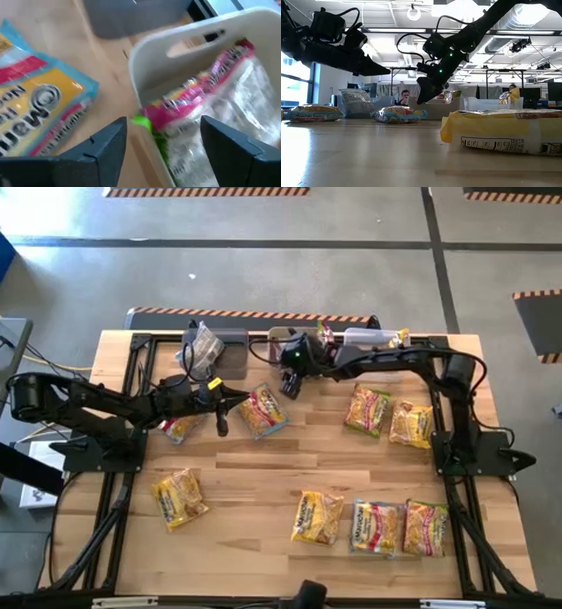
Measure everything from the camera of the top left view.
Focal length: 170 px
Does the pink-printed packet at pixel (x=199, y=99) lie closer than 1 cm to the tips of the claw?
No
